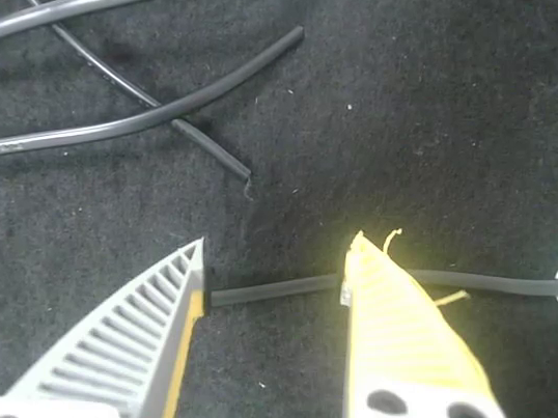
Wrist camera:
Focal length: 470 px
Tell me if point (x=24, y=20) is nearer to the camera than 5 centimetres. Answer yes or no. No
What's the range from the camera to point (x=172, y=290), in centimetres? 10.4 centimetres
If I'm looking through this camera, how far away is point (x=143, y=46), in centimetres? 14.7 centimetres
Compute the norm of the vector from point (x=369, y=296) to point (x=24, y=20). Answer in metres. 0.120 metres
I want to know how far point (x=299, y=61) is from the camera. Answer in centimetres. 15.0 centimetres
